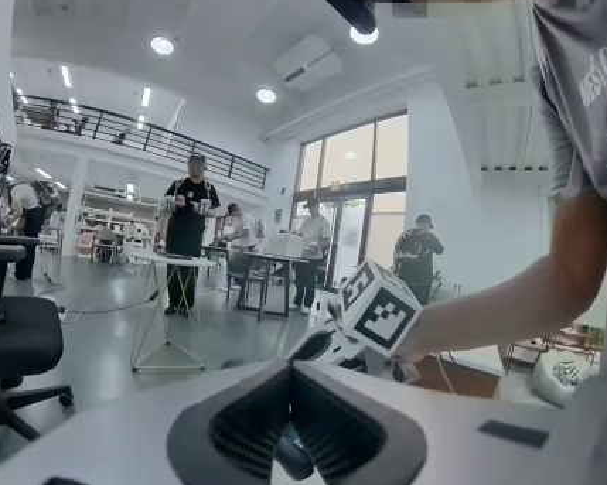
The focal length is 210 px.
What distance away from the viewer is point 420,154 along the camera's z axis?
3732 mm

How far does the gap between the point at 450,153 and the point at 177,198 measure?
426.2 cm

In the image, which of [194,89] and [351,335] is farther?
[194,89]

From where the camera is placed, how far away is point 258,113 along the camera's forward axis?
251.32 inches

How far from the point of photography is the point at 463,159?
10.429 ft

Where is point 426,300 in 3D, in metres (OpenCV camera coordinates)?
(1.723, 0.780, 2.704)

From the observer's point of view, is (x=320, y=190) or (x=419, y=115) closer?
(x=419, y=115)

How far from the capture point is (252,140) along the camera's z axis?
655.1 cm

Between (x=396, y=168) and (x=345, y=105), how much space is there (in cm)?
205.3

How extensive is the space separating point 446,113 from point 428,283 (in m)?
3.221

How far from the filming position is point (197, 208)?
73.75 inches

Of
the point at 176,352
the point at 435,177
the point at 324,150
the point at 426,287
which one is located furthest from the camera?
the point at 324,150

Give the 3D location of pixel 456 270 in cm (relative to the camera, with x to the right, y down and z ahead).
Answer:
(251.5, 42.2, 311.2)

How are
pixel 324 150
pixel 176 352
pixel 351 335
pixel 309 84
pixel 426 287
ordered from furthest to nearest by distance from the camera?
pixel 324 150, pixel 309 84, pixel 426 287, pixel 176 352, pixel 351 335

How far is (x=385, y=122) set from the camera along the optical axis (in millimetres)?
4740

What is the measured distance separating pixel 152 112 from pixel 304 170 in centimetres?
556.6

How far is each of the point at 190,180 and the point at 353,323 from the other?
2232mm

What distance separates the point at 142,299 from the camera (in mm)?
2105

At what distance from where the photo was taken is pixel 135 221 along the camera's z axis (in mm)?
5497

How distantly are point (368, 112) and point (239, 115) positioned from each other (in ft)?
12.862

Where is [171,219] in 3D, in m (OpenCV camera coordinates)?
(-1.266, -0.239, 1.857)

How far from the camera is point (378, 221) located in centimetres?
463.7
